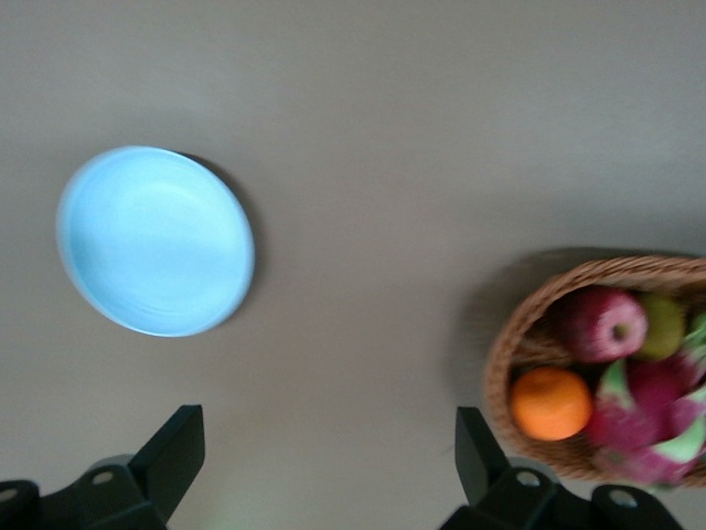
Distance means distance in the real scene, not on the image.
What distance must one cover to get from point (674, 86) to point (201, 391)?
58.7 cm

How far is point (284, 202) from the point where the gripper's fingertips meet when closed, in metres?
0.314

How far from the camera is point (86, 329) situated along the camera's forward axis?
492 millimetres

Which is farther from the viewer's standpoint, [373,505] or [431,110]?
[373,505]

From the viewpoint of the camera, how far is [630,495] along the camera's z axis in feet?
0.310

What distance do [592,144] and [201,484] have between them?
0.599m

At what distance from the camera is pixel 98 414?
52.2cm

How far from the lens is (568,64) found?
1.299ft

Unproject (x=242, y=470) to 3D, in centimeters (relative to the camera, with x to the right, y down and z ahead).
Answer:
(-14.4, 25.3, 53.5)

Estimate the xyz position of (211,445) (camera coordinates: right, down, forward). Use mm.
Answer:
(-180, 217, 526)

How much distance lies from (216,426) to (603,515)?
501 millimetres

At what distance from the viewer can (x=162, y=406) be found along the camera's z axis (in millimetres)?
515

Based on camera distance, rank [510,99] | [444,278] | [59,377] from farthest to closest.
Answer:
[59,377] → [444,278] → [510,99]

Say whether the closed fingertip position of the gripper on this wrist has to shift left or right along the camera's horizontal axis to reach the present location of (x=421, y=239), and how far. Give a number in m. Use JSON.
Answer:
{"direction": "right", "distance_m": 0.079}

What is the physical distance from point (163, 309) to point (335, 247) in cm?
20.2

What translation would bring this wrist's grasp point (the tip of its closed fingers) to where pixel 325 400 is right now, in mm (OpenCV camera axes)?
(-26, 91, 338)

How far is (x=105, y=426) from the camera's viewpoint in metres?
0.526

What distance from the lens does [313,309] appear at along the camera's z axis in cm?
47.3

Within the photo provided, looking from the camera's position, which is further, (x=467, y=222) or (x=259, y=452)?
(x=259, y=452)

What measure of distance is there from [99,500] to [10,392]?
22.34 inches

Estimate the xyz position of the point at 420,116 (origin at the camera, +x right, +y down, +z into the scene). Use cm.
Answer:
(6.2, -14.9, 41.4)

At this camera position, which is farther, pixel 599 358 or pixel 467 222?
pixel 467 222

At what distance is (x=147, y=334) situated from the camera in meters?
0.490

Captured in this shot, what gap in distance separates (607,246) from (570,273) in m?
0.092

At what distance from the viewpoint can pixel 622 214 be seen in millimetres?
431

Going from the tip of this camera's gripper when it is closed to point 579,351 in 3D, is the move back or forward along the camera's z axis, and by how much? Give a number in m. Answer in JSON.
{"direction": "forward", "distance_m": 0.224}

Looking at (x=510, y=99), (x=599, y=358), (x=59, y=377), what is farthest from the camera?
(x=59, y=377)
